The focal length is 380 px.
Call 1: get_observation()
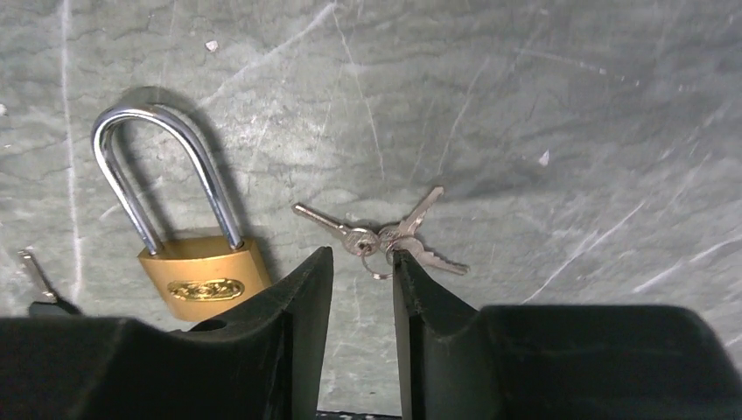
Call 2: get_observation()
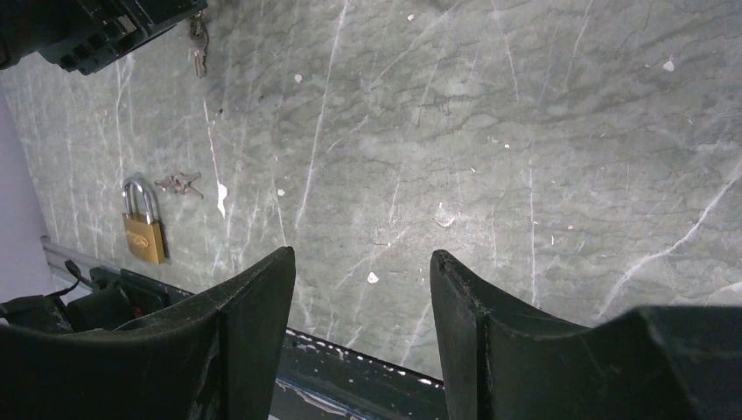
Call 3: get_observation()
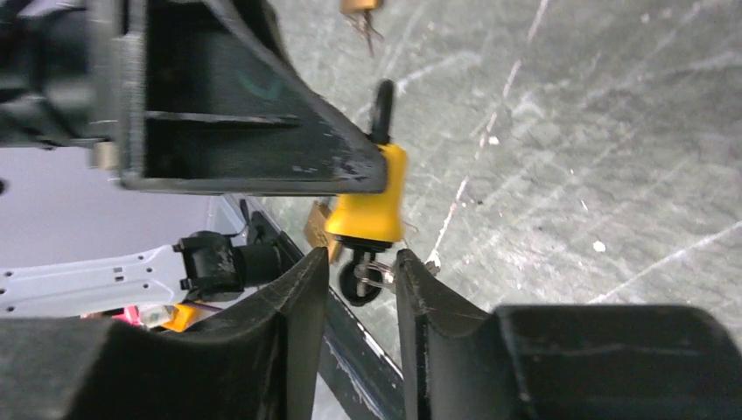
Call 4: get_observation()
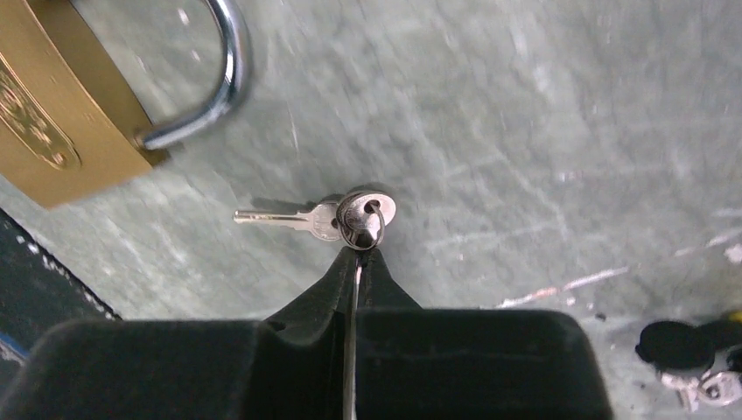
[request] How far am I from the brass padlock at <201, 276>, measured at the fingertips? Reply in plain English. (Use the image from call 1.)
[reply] The straight-line distance between the gripper tips and the brass padlock at <201, 276> is 8.6cm.
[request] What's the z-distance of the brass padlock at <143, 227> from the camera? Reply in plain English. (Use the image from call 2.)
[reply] The camera depth at the brass padlock at <143, 227> is 44.0cm.
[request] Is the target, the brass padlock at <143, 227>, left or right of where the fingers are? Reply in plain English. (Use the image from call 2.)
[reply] Horizontally, the brass padlock at <143, 227> is offset from the gripper to the left.
